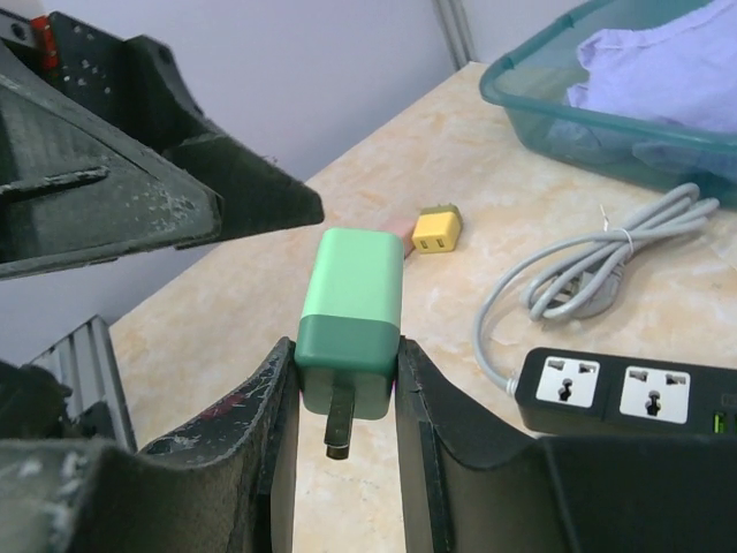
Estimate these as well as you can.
I want to know how far the surface at <386, 255> is from the camera. (Unit: m) Leave out the unit.
0.141
Between the surface at <430, 510> and the surface at <386, 255>, how far is it in m? Leave out the unit.
0.078
Along the viewing direction, how far away is the surface at <691, 492> in m? Leave out the unit.
0.032
The surface at <287, 153> or the surface at <430, 510>: which one is farther away from the camera?
surface at <287, 153>
Can you tell how far the surface at <476, 335> is from the camera in m? Leave out the unit.
0.401
The surface at <712, 375> — depth in m? Leave out the unit.
0.283
